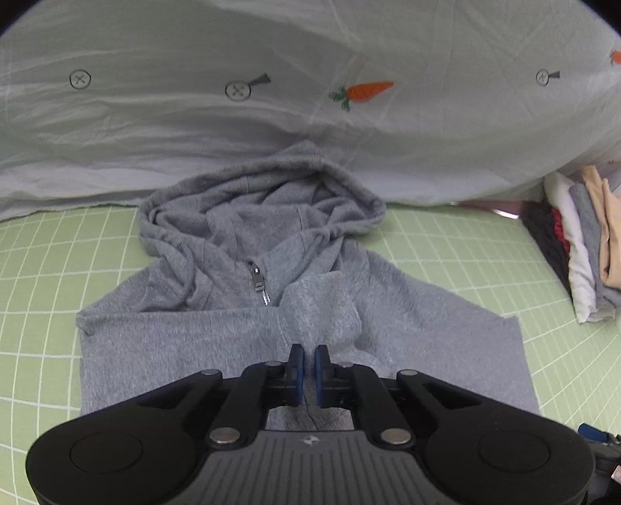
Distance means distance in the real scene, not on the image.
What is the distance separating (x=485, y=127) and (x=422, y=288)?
0.855 feet

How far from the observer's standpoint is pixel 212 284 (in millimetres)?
233

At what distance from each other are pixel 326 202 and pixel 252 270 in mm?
135

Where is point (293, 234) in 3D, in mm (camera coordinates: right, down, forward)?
(-17, -48, 288)

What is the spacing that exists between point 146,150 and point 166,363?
0.259m

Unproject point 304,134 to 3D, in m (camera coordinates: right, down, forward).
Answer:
(-0.006, -0.181, 0.323)

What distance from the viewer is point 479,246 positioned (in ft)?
1.361

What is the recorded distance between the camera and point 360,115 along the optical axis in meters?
0.307

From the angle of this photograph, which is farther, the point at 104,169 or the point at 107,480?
the point at 104,169

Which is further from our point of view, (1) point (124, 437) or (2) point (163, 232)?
(2) point (163, 232)

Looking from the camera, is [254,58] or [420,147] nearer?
[254,58]

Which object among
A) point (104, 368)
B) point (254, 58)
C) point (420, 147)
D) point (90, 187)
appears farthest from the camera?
point (420, 147)

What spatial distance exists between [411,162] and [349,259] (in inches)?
7.61

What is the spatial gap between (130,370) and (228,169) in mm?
237

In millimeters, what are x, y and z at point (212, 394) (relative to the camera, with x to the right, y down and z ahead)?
(-31, 35, 83)

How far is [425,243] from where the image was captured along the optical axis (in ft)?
1.252

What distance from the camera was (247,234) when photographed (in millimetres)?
282

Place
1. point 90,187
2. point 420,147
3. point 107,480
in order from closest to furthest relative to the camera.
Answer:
point 107,480
point 90,187
point 420,147

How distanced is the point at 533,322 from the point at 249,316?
408 millimetres

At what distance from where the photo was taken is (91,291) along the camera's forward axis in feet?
0.754

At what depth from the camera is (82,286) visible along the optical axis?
0.229 metres

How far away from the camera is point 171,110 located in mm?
259

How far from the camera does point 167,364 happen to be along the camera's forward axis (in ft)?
0.650
